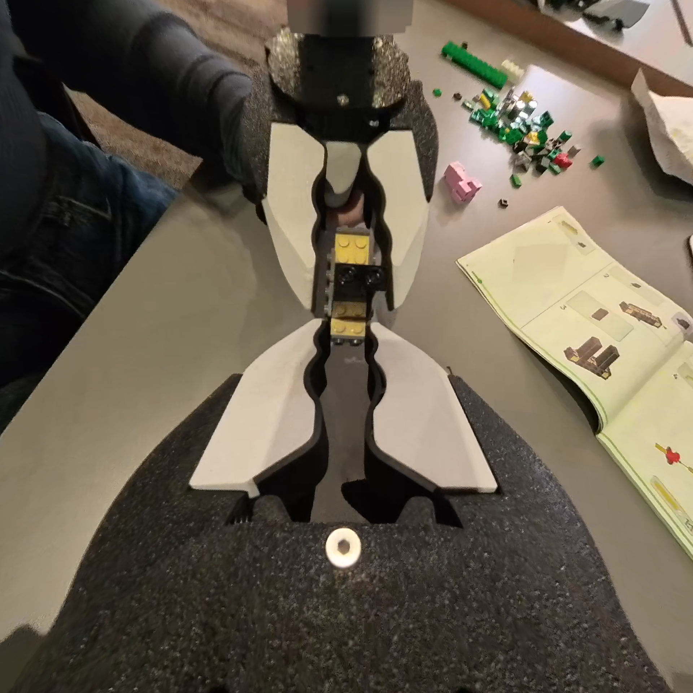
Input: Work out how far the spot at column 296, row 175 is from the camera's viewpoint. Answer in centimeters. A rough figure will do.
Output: 14 cm
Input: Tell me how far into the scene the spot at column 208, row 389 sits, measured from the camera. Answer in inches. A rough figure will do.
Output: 8 in
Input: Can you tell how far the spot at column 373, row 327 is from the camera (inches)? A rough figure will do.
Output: 5 in
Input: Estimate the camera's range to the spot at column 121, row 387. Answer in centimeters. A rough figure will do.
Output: 18 cm
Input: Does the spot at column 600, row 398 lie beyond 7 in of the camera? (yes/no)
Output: Yes
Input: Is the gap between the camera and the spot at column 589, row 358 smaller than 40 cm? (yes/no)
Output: Yes
